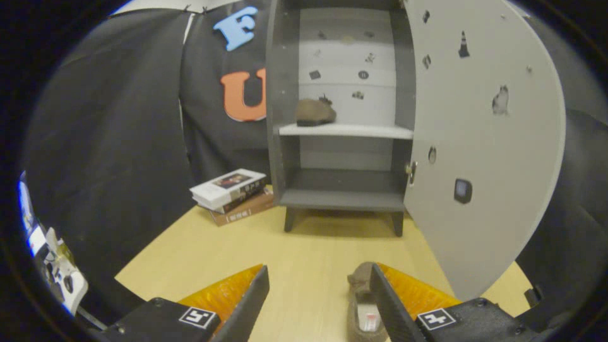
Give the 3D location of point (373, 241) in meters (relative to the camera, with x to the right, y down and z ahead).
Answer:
(0.204, 0.237, 0.550)

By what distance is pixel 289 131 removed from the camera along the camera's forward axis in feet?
1.786

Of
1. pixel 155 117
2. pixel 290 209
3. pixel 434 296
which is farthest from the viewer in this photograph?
pixel 155 117

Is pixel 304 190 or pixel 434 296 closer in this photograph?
pixel 434 296

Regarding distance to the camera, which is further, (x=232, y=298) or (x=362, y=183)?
(x=362, y=183)

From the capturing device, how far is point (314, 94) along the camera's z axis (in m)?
0.703

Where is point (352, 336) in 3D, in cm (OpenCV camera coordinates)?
(7.3, 30.2, 22.2)

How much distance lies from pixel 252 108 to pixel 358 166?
582 mm

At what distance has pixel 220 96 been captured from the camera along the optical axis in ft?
3.176

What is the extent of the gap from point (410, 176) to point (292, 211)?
36.4 cm

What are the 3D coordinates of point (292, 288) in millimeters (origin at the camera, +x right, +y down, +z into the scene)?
(-30, 296, 388)

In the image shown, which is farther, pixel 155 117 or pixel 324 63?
pixel 155 117

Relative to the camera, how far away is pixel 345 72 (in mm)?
659

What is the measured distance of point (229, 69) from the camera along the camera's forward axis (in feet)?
3.002

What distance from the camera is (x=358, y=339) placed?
206 mm

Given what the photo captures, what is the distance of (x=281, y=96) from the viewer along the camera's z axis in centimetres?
53.3

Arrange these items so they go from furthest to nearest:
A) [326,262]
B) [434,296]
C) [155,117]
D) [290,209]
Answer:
1. [155,117]
2. [290,209]
3. [326,262]
4. [434,296]

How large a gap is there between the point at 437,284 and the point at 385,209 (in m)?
0.271

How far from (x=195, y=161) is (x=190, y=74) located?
23.06 inches

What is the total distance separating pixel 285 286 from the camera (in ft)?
1.294

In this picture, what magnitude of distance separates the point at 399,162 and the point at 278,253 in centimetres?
52.5

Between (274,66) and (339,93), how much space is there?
0.999ft

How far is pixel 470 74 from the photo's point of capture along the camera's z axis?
0.199 m
